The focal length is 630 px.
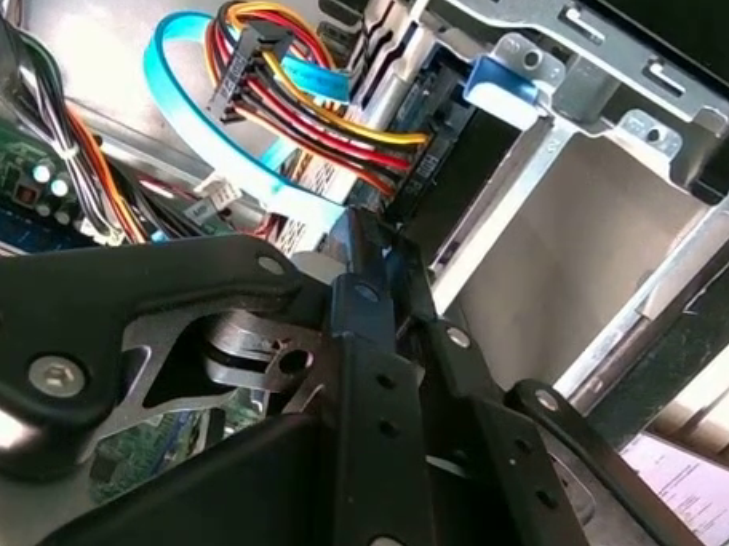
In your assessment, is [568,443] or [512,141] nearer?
[568,443]

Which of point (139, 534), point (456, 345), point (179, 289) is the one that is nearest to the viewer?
point (139, 534)

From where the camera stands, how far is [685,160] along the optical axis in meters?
0.151

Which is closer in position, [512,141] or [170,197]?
[512,141]

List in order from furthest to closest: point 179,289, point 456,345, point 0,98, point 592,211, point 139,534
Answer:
point 592,211, point 0,98, point 456,345, point 179,289, point 139,534

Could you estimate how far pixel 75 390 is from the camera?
0.225 ft

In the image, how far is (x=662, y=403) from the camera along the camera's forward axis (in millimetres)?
172

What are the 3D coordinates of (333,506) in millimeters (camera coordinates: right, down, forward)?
(-3, 26, 68)

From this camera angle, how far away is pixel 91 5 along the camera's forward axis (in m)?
0.274

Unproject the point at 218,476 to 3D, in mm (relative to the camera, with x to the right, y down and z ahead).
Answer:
(-17, 24, 73)

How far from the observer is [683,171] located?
152 millimetres

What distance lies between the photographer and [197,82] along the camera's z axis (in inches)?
11.54

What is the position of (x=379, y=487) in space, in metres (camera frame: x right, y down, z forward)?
(0.002, 0.025, 0.073)

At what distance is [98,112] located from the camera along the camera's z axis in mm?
294

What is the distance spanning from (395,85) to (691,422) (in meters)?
0.359

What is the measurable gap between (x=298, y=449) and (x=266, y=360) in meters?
0.030

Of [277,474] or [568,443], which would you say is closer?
[277,474]

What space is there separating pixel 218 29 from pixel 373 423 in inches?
4.44

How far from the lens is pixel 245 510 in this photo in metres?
0.070

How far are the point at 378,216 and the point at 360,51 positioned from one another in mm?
103

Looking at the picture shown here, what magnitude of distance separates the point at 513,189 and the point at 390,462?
0.099 meters

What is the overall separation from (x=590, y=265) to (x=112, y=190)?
0.583 feet

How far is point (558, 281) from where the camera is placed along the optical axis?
236 millimetres
